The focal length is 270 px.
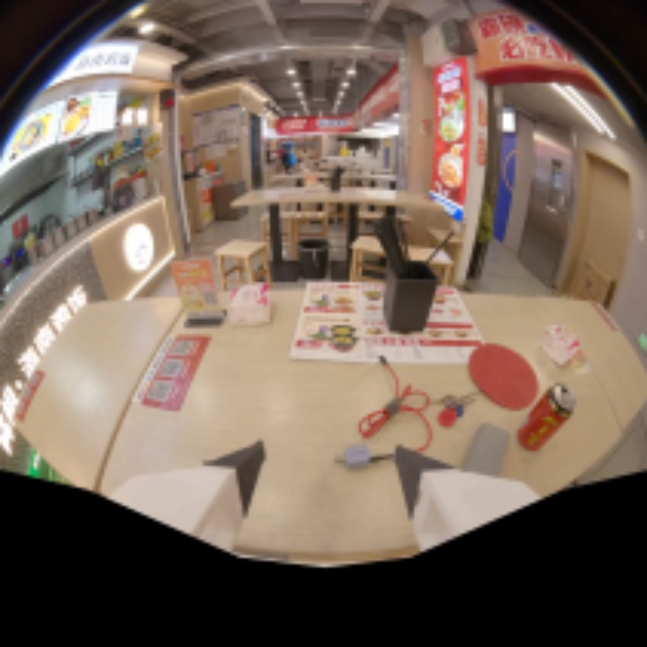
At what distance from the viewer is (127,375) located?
17.53 inches

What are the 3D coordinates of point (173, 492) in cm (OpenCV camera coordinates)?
(-5.2, 5.8, 6.8)

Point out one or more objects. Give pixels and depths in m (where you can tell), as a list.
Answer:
- pale wooden table [274, 384]: 0.445 m
- red cable [394, 412]
- small grey plug [360, 458]: 0.314 m
- red can [547, 418]
- red disc [504, 375]: 0.433 m
- printed menu [366, 323]: 0.574 m

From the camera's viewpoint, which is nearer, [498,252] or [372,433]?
[372,433]

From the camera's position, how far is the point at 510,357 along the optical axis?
0.470 m

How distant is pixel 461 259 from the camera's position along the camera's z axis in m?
2.085

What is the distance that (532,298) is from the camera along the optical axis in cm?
67.4

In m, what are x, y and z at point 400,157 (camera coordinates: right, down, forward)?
(0.846, -1.844, 2.474)

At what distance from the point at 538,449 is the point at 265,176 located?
640.3 centimetres

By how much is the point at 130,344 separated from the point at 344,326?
0.516 m

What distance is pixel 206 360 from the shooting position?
1.612 feet

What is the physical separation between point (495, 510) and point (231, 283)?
2.388m

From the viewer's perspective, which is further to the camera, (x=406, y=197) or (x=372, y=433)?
(x=406, y=197)

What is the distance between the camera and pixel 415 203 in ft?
5.960

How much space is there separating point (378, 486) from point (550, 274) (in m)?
3.531

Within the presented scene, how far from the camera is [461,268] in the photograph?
2.140 m

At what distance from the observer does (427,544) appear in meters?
0.066

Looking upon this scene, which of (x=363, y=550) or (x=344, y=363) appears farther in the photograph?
(x=344, y=363)
